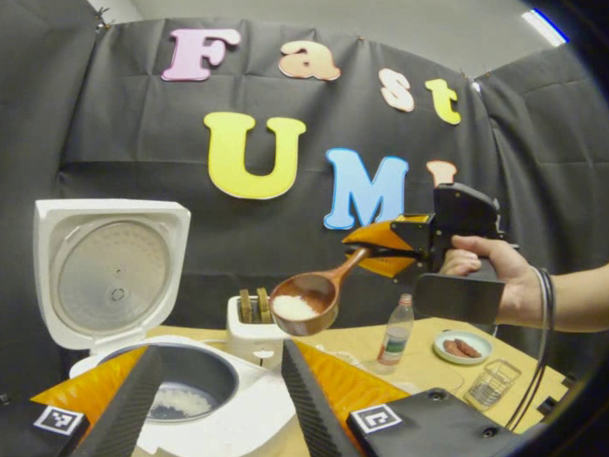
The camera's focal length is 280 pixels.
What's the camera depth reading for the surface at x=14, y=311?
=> 426 millimetres
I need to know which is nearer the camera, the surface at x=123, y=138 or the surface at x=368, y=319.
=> The surface at x=123, y=138
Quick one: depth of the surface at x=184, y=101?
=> 813 millimetres
